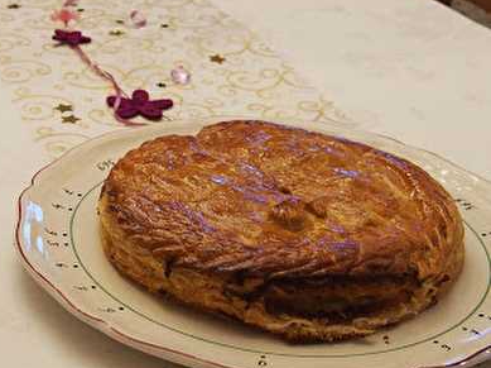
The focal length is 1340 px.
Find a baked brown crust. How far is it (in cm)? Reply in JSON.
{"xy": [283, 228], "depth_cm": 85.5}
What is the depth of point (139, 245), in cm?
85.5
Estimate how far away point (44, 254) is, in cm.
88.4
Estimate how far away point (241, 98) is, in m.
1.218
